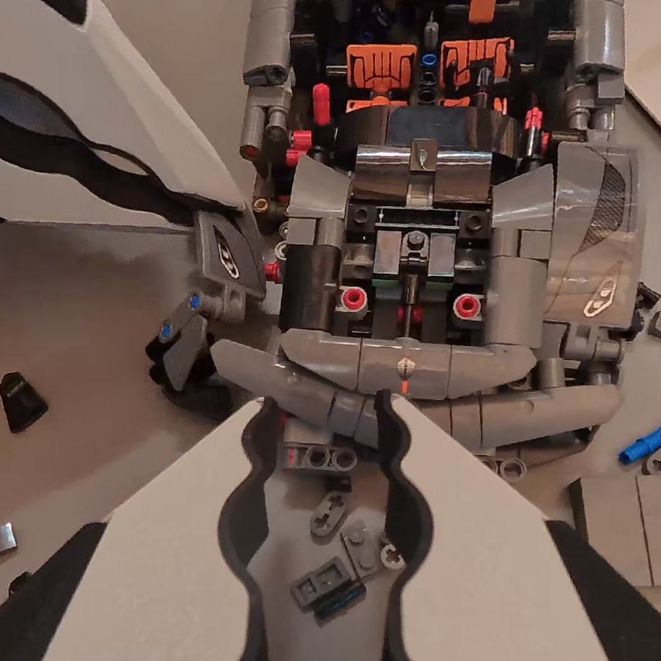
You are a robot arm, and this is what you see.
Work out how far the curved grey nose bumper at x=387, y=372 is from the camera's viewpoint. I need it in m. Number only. 0.161
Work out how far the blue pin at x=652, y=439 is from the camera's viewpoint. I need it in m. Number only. 0.182
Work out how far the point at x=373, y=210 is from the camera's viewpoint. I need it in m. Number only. 0.183
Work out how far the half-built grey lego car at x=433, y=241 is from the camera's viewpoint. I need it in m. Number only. 0.176
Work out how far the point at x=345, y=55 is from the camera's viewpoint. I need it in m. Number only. 0.225
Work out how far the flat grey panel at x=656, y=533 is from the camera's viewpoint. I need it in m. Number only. 0.162
